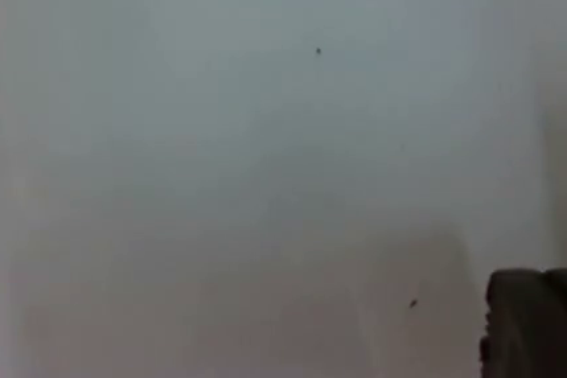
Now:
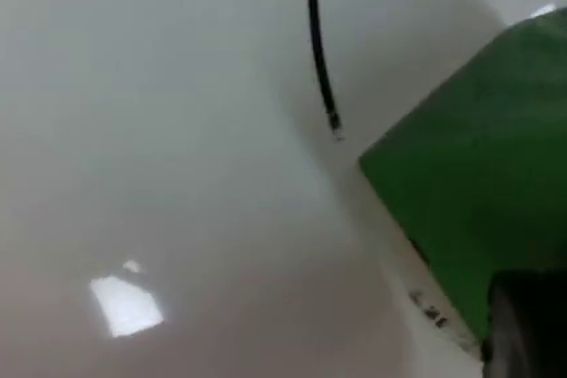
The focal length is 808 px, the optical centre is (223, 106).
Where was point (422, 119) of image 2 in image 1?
out of view
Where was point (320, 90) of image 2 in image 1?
out of view
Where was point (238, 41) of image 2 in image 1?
out of view
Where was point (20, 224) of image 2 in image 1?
out of view
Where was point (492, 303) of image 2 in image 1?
on the gripper
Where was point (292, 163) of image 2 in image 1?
out of view
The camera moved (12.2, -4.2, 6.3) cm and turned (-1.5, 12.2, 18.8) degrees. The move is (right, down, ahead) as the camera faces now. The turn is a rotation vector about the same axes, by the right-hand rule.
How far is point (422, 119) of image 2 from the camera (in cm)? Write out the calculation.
In image 1: out of view, so can't triangulate
Depth by eye: about 14.7 cm
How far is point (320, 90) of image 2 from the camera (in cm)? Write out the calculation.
In image 1: out of view, so can't triangulate
Depth by eye: about 15.1 cm
